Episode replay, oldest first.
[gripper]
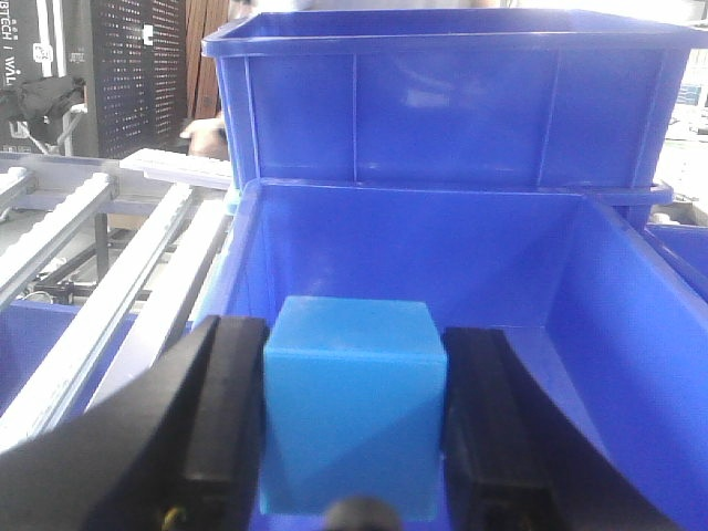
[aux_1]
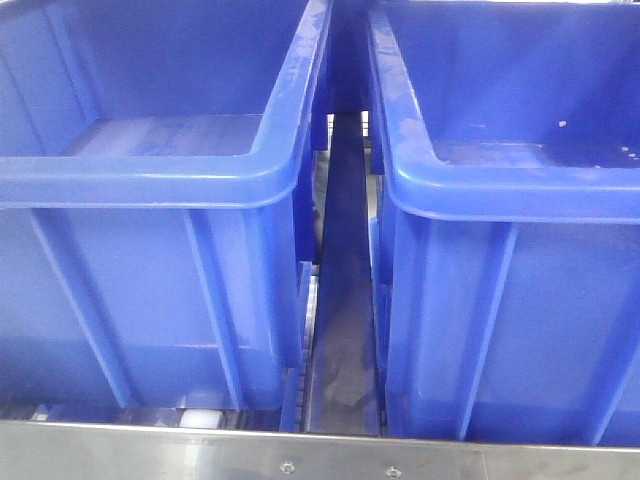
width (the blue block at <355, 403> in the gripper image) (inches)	1.4
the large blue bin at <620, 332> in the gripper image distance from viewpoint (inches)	18.4
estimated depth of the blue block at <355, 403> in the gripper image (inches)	4.2
